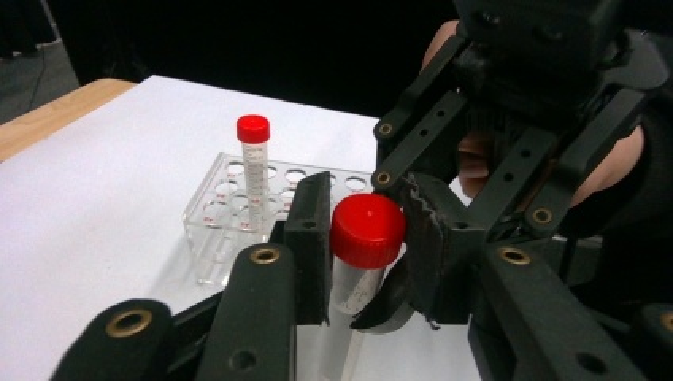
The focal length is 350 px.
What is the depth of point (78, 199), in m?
0.327
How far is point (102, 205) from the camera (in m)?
0.324
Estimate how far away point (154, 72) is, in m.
1.327
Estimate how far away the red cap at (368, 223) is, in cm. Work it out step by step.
Actual span ~ 2.0 cm
Edge pixels: (360, 267), (374, 194)
Span in the image = sqrt((374 - 360)**2 + (267 - 194)**2) = 74 px
Distance = focal length * actual span / span in the image = 350 * 2.0 / 74 = 9.5 cm
